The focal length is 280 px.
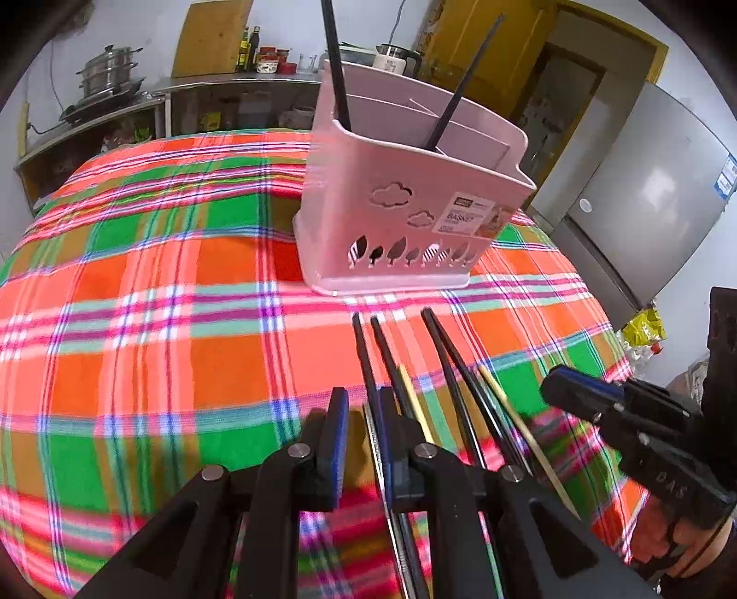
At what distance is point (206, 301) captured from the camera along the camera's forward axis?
0.16m

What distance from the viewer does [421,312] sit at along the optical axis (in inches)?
8.02

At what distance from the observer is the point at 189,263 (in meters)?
0.17

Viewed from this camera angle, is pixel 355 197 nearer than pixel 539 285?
Yes

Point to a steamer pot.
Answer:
(108, 78)

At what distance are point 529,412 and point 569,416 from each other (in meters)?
0.05

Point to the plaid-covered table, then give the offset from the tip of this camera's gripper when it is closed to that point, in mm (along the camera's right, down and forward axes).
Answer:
(137, 300), offset (-151, -49, 12)

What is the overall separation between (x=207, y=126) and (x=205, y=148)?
110.6 centimetres

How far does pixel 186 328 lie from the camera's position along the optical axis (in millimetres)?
144

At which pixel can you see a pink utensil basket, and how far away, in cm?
(406, 202), 14.8 cm

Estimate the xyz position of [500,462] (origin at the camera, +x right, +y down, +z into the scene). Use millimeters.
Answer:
(86, 89, 150)

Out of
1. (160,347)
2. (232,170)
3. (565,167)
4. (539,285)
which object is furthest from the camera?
(565,167)

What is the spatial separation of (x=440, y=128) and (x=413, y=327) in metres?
0.14

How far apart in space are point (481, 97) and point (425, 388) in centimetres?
185.5

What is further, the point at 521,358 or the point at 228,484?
the point at 521,358

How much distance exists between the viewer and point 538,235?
350 mm

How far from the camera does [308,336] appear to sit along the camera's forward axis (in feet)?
0.55

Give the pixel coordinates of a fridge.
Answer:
(645, 207)

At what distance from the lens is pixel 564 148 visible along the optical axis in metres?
1.87

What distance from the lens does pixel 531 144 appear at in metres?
2.75

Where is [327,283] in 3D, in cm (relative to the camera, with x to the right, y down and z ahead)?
(-2.6, -2.7, 19.0)
